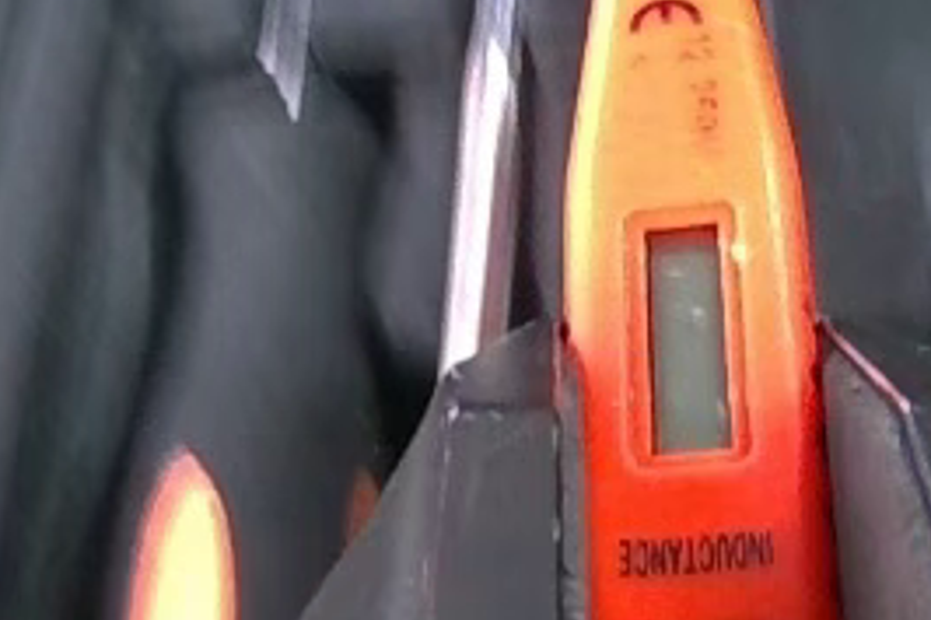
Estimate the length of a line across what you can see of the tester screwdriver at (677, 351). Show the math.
Physical size ≈ 1.6 cm
Opposite edges: (570, 358), (814, 343)
Apparent size = √((814 - 570)² + (358 - 343)²) = 244 px
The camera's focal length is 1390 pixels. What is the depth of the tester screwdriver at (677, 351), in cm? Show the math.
Depth = focal length · physical size / apparent size = 1390 · 1.6 / 244 = 9.1 cm
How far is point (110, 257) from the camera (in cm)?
12.4
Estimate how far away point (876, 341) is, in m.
0.093
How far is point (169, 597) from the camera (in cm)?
10.9
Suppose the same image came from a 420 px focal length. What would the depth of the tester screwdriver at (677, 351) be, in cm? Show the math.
Depth = focal length · physical size / apparent size = 420 · 1.6 / 244 = 2.8 cm
